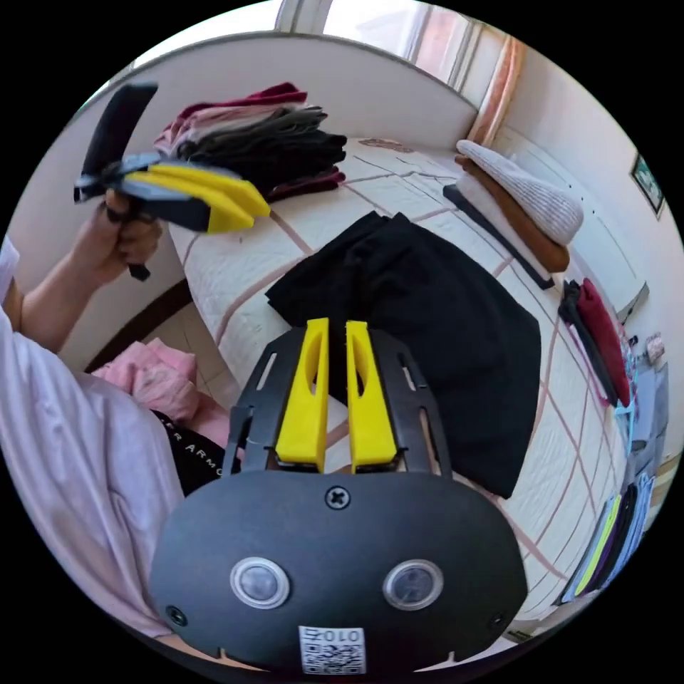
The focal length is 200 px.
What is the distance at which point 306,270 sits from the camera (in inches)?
8.37

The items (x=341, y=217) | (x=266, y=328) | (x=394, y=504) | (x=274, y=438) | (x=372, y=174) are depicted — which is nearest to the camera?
(x=394, y=504)

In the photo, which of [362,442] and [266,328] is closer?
[362,442]

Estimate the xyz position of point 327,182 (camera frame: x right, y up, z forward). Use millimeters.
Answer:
(-28, 329, 316)

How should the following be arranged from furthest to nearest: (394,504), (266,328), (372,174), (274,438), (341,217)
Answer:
(372,174) > (341,217) > (266,328) > (274,438) > (394,504)

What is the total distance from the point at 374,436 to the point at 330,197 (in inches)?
16.25

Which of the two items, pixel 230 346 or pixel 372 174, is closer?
pixel 230 346

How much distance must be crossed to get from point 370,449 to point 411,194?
535 mm

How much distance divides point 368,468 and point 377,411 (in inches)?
0.85

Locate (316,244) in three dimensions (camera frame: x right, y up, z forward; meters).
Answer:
(-0.035, 0.144, 0.255)

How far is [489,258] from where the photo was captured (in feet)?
1.058

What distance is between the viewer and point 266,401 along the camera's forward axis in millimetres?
75

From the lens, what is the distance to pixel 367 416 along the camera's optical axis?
2.82 inches

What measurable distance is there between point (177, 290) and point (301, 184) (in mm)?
935

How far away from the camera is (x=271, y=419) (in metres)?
0.069

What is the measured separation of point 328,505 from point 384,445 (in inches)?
1.10

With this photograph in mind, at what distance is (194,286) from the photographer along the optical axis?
250 mm

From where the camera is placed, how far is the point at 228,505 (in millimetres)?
40

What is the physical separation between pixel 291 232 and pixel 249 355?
188 millimetres

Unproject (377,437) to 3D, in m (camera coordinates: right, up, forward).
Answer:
(0.013, -0.031, 0.065)

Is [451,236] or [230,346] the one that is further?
[451,236]

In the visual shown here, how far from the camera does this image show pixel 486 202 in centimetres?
32.7

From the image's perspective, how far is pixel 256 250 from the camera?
24.2cm
